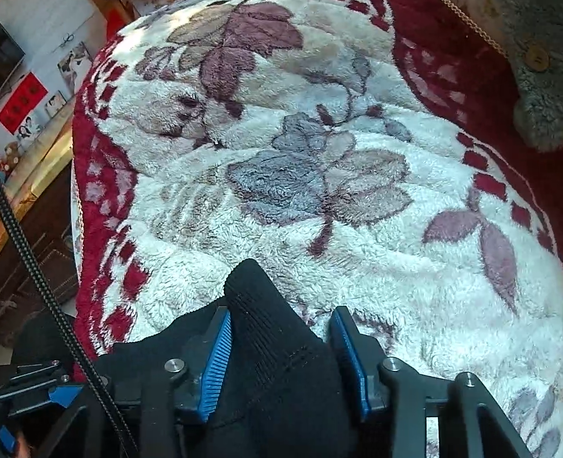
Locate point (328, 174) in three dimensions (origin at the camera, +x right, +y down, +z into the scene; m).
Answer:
(0.033, -0.038, 0.180)

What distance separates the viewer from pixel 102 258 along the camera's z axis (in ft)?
0.649

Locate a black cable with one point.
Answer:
(19, 243)

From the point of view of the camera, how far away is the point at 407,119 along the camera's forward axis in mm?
204

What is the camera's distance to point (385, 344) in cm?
10.9

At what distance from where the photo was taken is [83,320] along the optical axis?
6.50 inches

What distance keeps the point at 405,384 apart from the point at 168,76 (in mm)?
296

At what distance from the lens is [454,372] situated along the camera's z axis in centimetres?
9.1

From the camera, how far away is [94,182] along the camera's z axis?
236 millimetres

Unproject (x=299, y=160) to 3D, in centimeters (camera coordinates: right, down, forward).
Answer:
(1.4, -5.2, 19.5)

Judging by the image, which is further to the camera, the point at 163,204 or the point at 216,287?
the point at 163,204

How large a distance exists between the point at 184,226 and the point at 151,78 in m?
0.174

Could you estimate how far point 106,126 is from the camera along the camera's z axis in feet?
0.741

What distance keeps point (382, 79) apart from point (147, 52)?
0.848 ft

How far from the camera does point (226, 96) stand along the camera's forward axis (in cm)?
22.6

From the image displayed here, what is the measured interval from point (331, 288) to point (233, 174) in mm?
118

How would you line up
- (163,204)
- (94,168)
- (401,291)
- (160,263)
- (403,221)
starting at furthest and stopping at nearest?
(94,168) > (163,204) > (160,263) > (403,221) > (401,291)

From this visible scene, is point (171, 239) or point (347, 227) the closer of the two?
point (347, 227)
